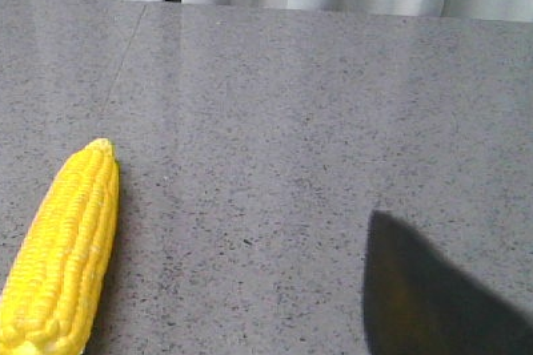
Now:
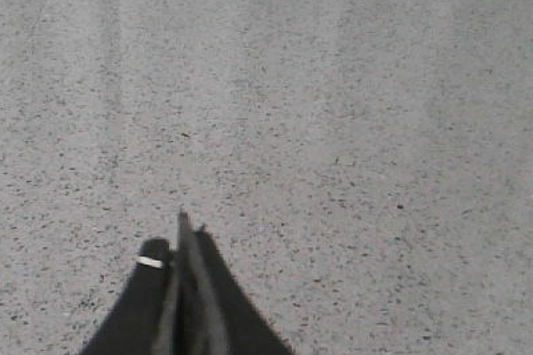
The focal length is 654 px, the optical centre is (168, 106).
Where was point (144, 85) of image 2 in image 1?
[207, 181]
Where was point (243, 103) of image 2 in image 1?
[304, 207]
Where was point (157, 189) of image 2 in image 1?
[220, 304]
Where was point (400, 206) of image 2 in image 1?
hidden
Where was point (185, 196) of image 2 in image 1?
[247, 313]
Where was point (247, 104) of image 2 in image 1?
[308, 208]
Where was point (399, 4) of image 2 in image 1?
[463, 95]
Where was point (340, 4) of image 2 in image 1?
[403, 93]
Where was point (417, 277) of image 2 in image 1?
out of view
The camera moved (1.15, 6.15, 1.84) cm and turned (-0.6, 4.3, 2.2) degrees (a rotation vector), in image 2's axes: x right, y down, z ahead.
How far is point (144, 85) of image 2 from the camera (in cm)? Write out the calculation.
Match in image 1: (207, 181)
Lens distortion: small
Corrected for the turn = (207, 181) rotated by (0.6, -4.3, -2.2) degrees = (161, 173)
Parallax in y = 173 - 85 = 88 px
Pixels from centre = 173 - 106 = 67 px
Depth = (focal length × move down - pixels from centre × move ahead) / parallax = (654 × 6.15 - 67 × 1.84) / 88 = (4022.1 - 123.28) / 88 = 3898.82 / 88 = 44.3 cm
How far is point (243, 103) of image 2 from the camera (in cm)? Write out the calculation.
Match in image 1: (304, 207)
Lens distortion: small
Corrected for the turn = (304, 207) rotated by (0.6, -4.3, -2.2) degrees = (257, 194)
Parallax in y = 194 - 103 = 91 px
Pixels from centre = 194 - 106 = 88 px
Depth = (focal length × move down - pixels from centre × move ahead) / parallax = (654 × 6.15 - 88 × 1.84) / 91 = (4022.1 - 161.92) / 91 = 3860.18 / 91 = 42.4 cm
